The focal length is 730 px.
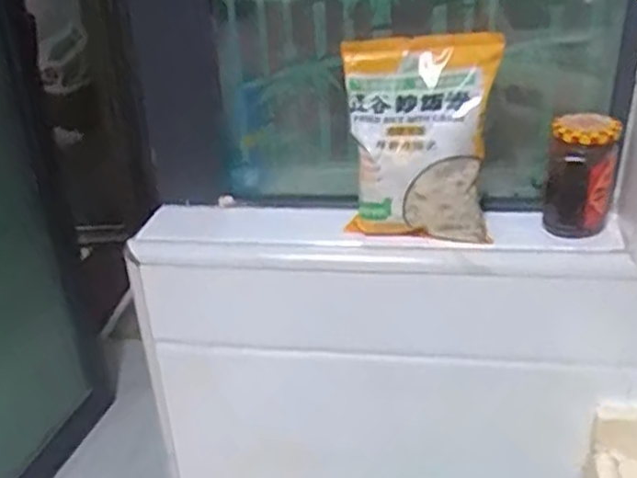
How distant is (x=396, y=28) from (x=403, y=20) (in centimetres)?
1.0

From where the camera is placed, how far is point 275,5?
0.745m

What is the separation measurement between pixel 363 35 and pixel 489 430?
18.75 inches

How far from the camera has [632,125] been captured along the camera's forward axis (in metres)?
0.718

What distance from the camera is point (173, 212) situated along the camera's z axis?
2.731 feet

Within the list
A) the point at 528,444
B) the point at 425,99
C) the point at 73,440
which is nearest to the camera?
the point at 425,99

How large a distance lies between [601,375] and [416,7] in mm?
420

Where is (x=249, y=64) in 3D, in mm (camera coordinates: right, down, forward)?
(-74, -186, 775)

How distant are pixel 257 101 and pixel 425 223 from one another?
0.235 m

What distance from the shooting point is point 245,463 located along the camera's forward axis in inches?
37.55

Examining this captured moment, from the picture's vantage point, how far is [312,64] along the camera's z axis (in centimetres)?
79.6

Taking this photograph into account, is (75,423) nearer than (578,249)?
No

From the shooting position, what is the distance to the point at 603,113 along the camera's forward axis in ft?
2.452

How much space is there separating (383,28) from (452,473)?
551 millimetres

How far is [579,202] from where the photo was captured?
0.721 metres

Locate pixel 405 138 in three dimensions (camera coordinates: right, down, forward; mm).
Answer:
(83, -96, 700)

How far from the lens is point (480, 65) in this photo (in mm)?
686

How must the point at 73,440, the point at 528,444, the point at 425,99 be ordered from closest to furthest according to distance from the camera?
the point at 425,99
the point at 528,444
the point at 73,440

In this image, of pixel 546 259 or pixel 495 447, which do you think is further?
pixel 495 447

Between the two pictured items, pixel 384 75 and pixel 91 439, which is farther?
pixel 91 439

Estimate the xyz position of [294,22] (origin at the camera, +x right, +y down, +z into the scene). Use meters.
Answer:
(-0.025, -0.227, 0.763)

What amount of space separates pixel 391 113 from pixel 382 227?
0.371ft

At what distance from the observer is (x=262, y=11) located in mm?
750
